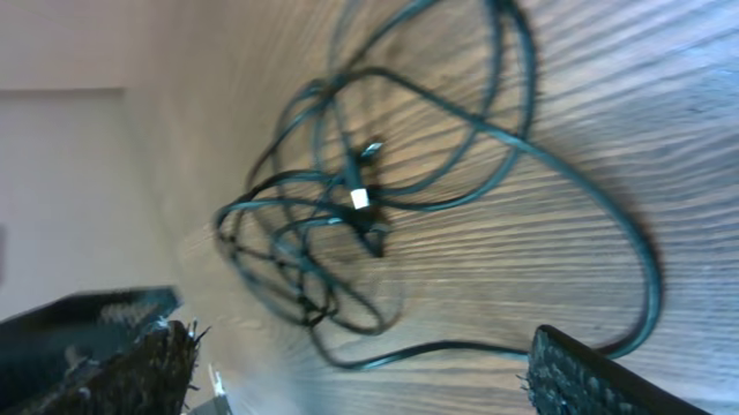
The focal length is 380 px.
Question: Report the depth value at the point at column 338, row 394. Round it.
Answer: approximately 0.39 metres

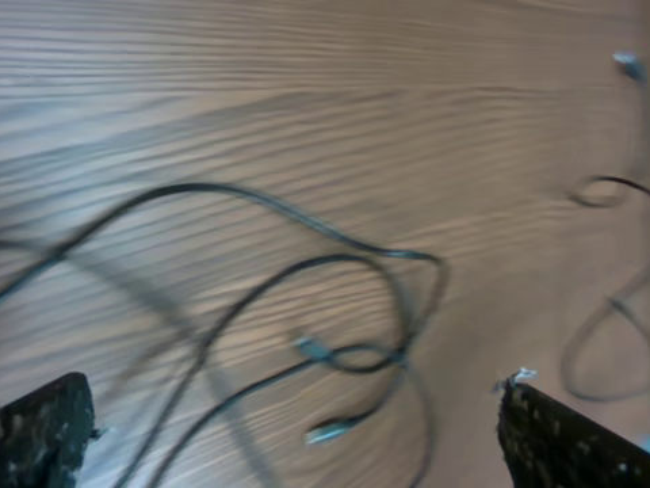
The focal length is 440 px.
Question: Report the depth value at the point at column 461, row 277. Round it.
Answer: approximately 0.42 metres

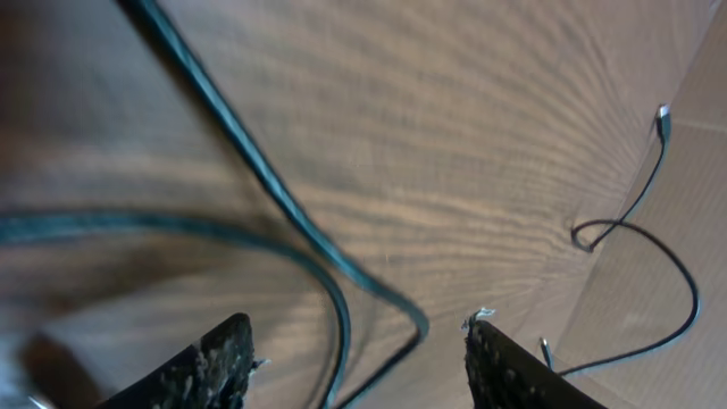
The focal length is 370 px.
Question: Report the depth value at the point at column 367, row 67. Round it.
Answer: approximately 0.12 metres

